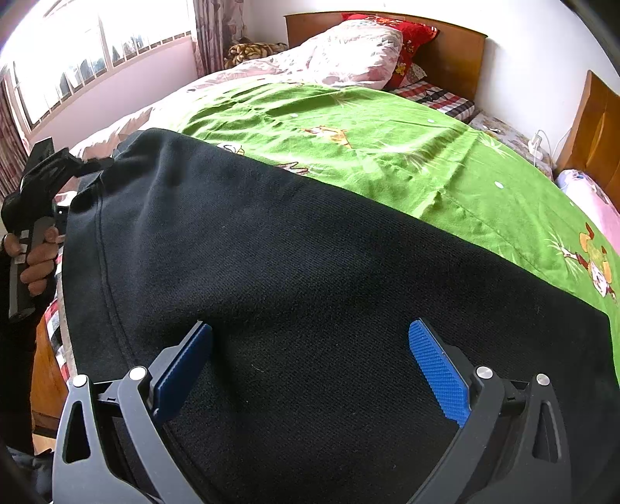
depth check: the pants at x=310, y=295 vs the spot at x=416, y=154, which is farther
The spot at x=416, y=154 is more distant.
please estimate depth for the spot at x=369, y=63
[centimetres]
Estimated at 73 cm.
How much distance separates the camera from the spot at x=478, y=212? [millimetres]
Estimated at 169 mm.
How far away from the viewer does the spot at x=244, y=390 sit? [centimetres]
It's 10 cm away.
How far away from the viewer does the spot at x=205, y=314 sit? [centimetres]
It's 12 cm away.
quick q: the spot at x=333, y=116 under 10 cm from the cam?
Nope
